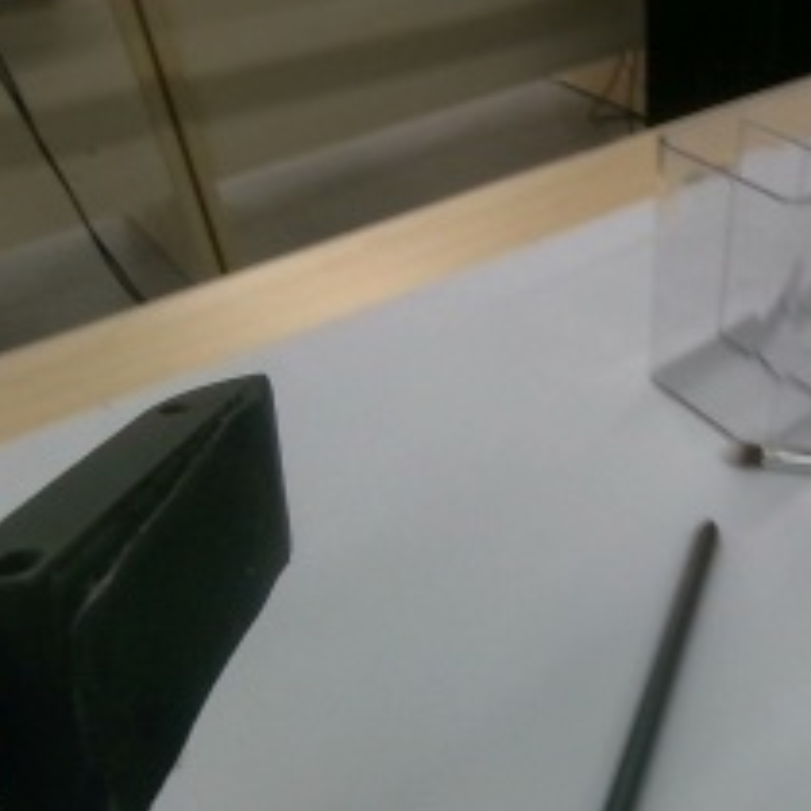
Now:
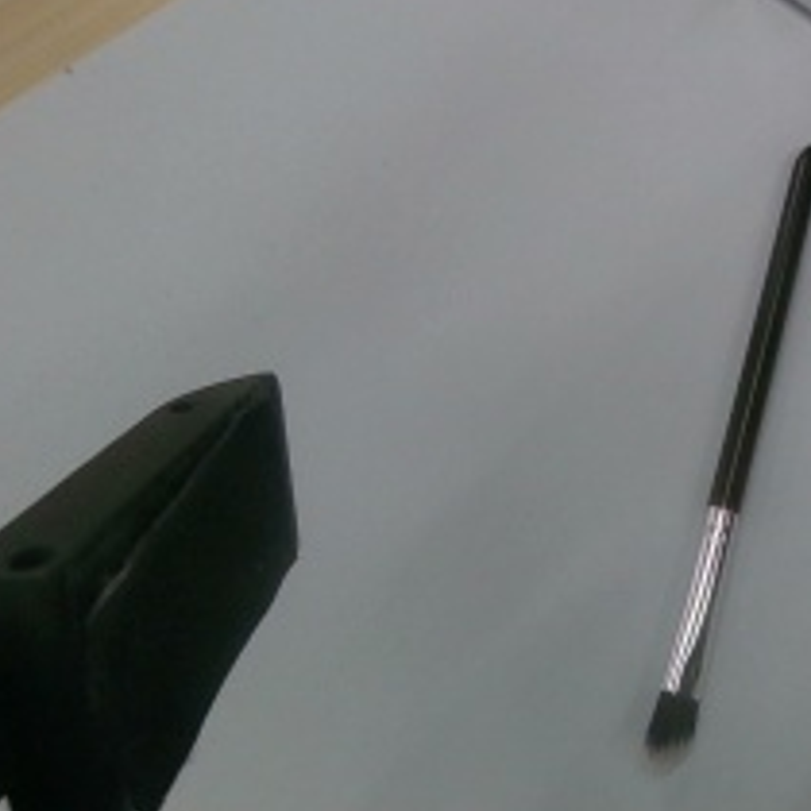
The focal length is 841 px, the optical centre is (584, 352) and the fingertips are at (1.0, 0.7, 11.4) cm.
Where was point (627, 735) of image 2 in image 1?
out of view
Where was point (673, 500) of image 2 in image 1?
[578, 779]
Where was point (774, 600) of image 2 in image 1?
out of view
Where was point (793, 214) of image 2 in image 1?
[691, 571]
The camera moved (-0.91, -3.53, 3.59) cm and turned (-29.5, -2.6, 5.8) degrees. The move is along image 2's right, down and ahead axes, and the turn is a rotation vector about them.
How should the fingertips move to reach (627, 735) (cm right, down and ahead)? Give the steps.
In image 1: out of view, so can't triangulate
Depth ≈ 17.6 cm
Right of the camera = (x - centre x) × depth / focal length = (627 - 584) × 17.6 / 841 = 0.9 cm
Down from the camera = (y - centre y) × depth / focal length = (735 - 352) × 17.6 / 841 = 8.0 cm
From the fingertips = (right, down, depth) - fingertips = (0.9, 8.0, 17.6) - (1.0, 0.7, 11.4) = (-0.1, 7.3, 6.2) cm
Between the fingers? no
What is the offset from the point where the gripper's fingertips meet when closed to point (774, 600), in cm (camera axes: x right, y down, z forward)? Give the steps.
In image 1: out of view, so can't triangulate
Depth ≈ 18.4 cm
Right of the camera = (x - centre x) × depth / focal length = (774 - 584) × 18.4 / 841 = 4.2 cm
Down from the camera = (y - centre y) × depth / focal length = (600 - 352) × 18.4 / 841 = 5.4 cm
From the fingertips = (right, down, depth) - fingertips = (4.2, 5.4, 18.4) - (1.0, 0.7, 11.4) = (3.2, 4.7, 7.0) cm
Between the fingers? no
